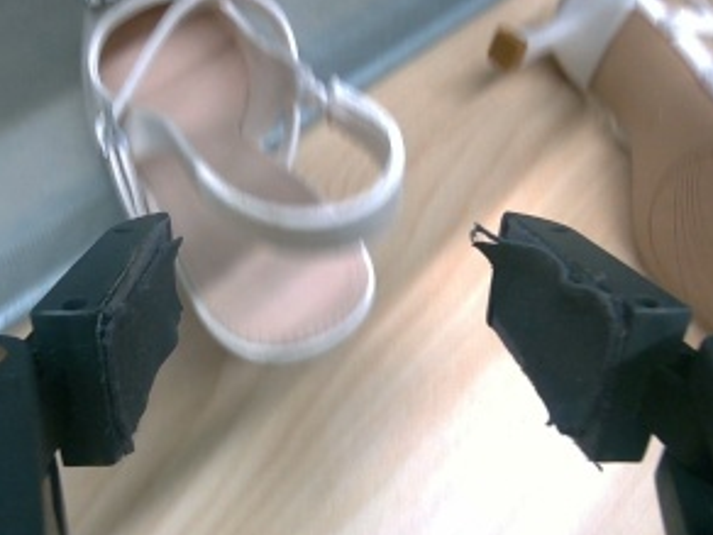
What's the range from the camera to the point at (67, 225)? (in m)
Relative to the camera, the point at (67, 225) sits at a depth of 0.206 meters.
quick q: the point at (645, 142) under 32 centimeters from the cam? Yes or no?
Yes.
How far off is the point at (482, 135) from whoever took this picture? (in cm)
From where the picture was taken, the point at (482, 135) is about 27.0 centimeters away.
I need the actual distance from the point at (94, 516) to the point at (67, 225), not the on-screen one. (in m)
Between the point at (94, 516) and the point at (67, 225), the distance is 0.112 meters.
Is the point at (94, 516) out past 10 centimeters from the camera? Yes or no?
Yes.
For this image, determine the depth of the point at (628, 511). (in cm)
The distance from the camera to the point at (628, 511) is 20.1 centimeters.
